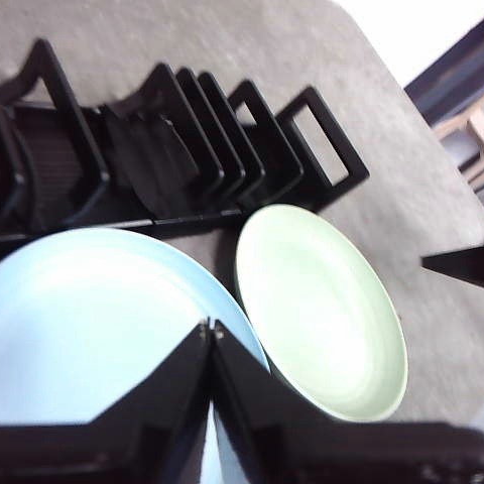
The blue plate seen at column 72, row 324 within 90 mm of the fingers' ends? Format: JSON
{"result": false}

